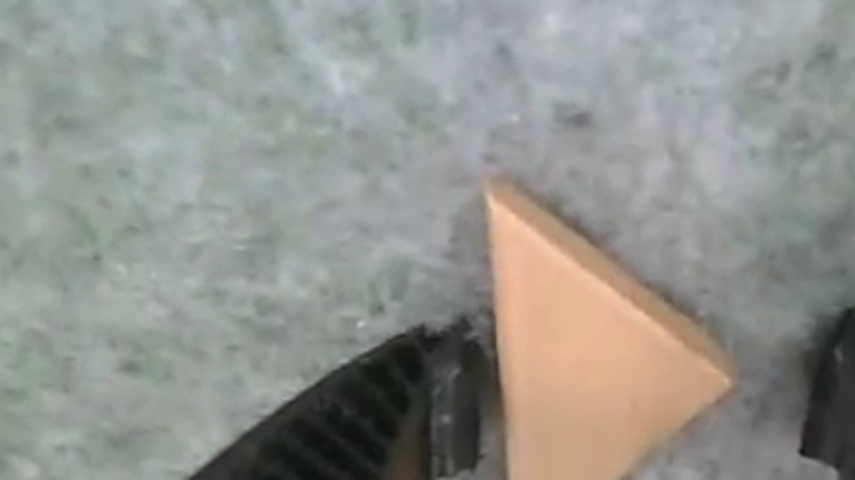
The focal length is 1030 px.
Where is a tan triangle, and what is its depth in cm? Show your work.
Position in the image: (582, 361)
Endpoints: (500, 371), (724, 353)
Apparent span = sqrt((724 - 500)^2 + (371 - 353)^2) = 225 px
True span ≈ 2.5 cm
Distance = focal length * true span / apparent span = 1030 * 2.5 / 225 = 11.4 cm
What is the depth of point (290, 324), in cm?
11.7
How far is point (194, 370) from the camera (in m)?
0.12
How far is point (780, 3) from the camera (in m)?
0.10
